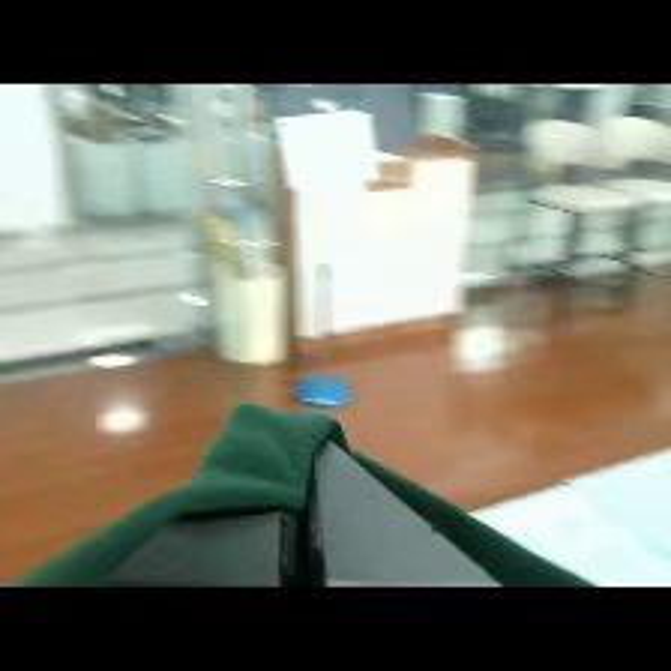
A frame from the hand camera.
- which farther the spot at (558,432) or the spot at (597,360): the spot at (597,360)
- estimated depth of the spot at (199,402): 141 centimeters
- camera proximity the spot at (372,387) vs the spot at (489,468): the spot at (489,468)
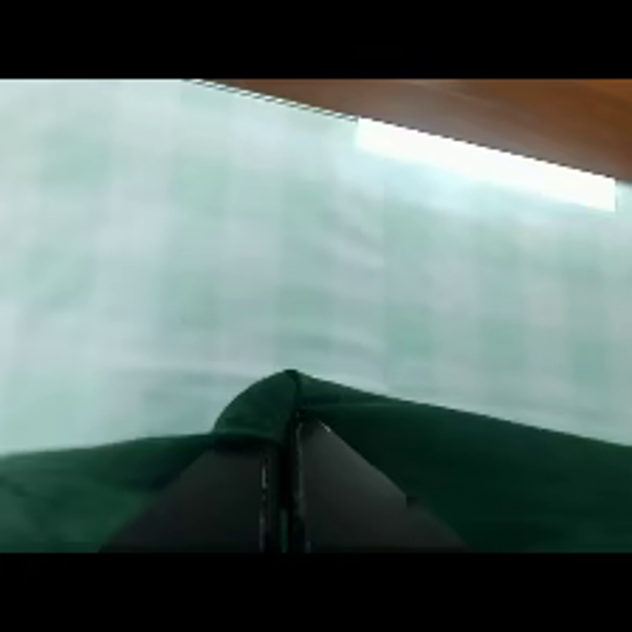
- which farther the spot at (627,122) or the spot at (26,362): the spot at (627,122)
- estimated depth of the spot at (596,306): 54 centimeters
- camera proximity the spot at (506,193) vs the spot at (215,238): the spot at (215,238)
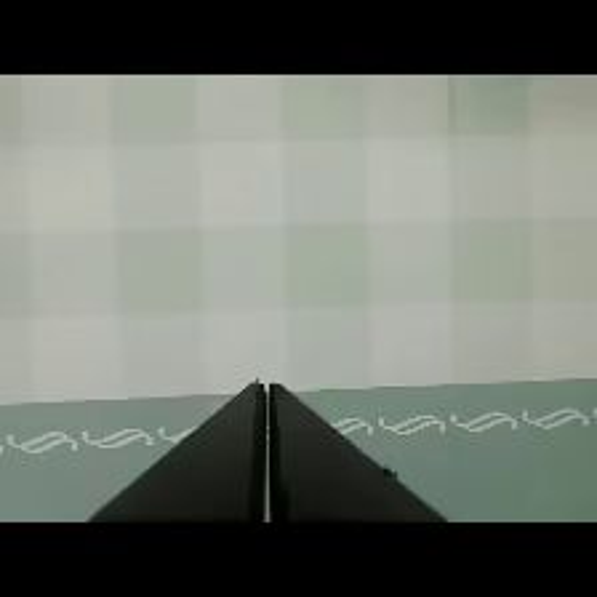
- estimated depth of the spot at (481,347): 31 centimeters
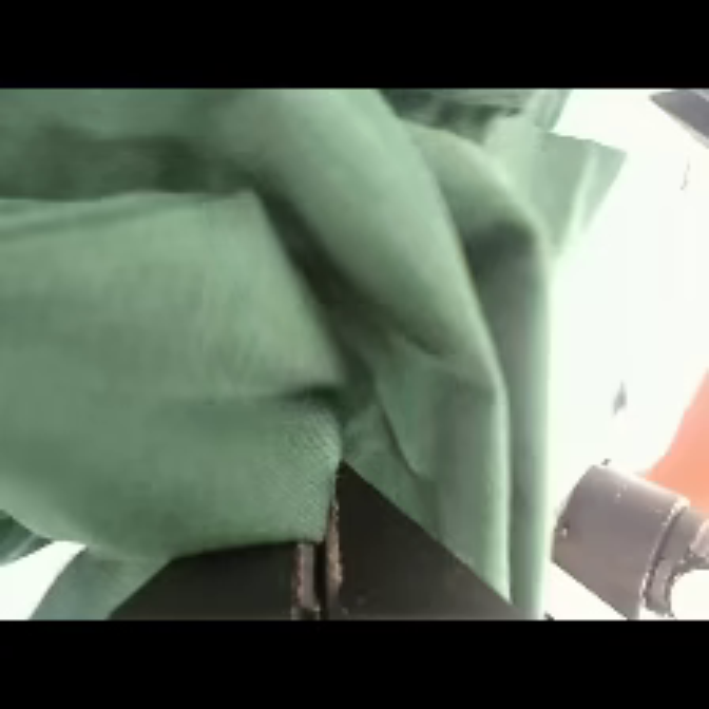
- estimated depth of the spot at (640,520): 55 centimeters
